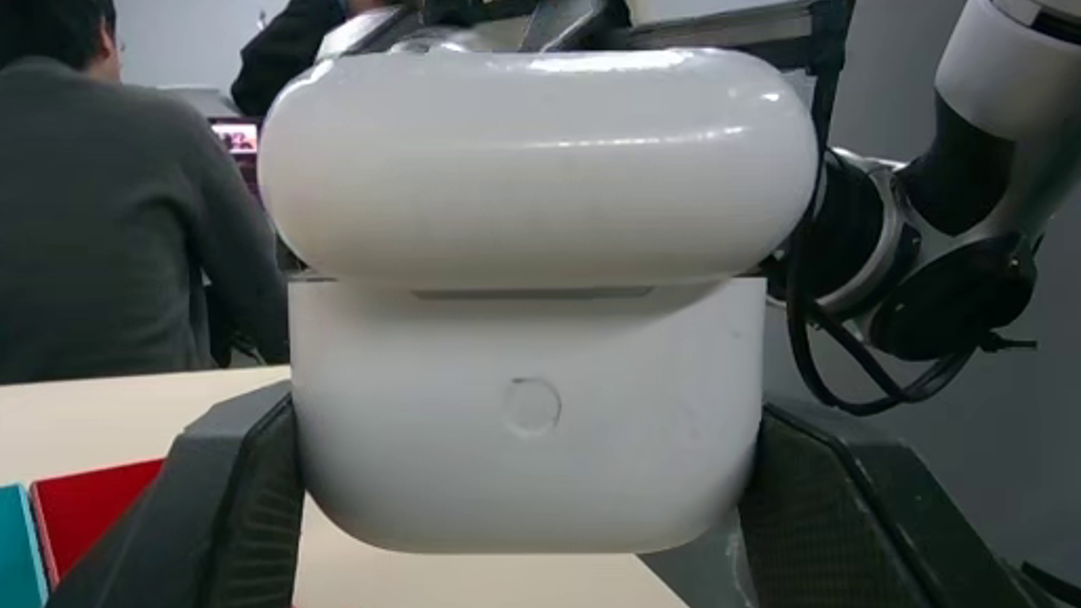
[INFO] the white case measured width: 4.8 centimeters
